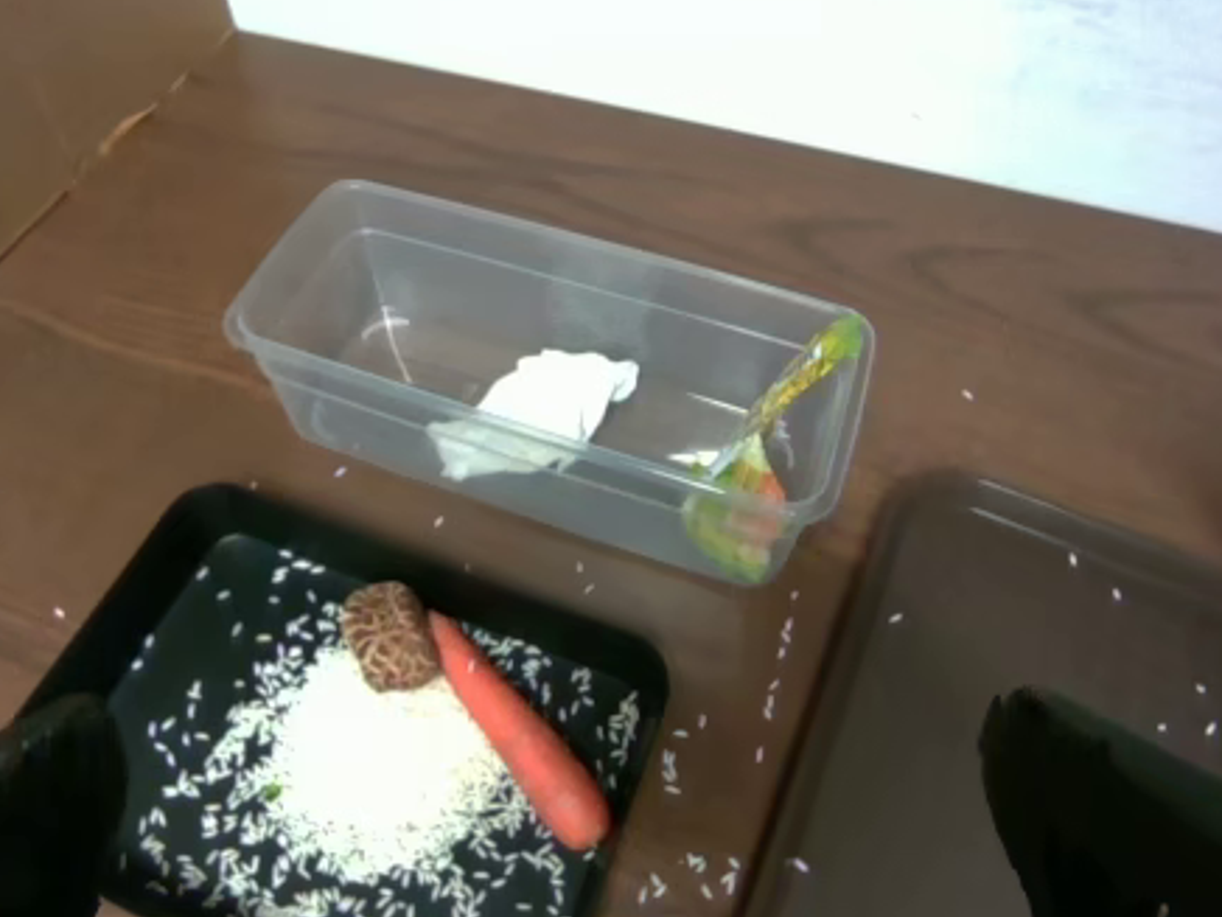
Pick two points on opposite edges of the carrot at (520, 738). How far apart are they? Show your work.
Real size ≈ 13.3 cm
Edge pixels: (429, 616), (599, 842)
Size in the image = √((599 - 429)² + (842 - 616)²) = 283 px
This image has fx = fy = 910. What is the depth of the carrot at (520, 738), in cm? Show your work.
Distance from the camera = focal length × real size / size in the image = 910 × 13.3 / 283 = 42.8 cm
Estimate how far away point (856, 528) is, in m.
0.502
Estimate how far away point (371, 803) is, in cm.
41.5
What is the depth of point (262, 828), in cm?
40.7
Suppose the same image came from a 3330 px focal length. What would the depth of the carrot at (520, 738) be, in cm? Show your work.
Distance from the camera = focal length × real size / size in the image = 3330 × 13.3 / 283 = 156.5 cm
